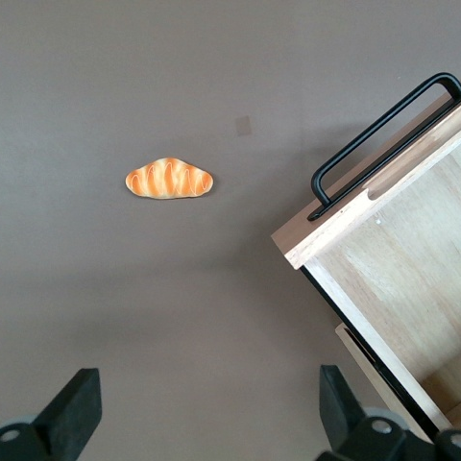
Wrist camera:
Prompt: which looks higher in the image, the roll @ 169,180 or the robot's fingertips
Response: The roll @ 169,180.

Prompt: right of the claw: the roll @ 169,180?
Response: Nope.

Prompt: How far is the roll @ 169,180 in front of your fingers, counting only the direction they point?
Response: ~42 cm.

